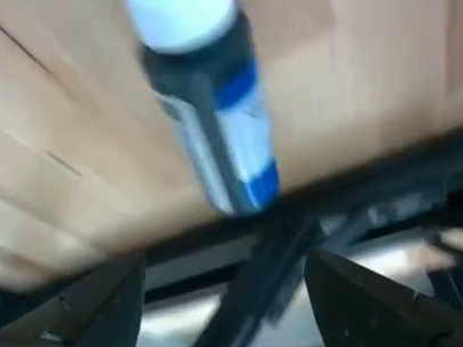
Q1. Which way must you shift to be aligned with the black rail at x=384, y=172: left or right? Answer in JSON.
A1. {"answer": "right"}

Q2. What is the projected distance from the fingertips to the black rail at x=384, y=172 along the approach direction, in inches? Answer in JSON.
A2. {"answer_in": 3.2}

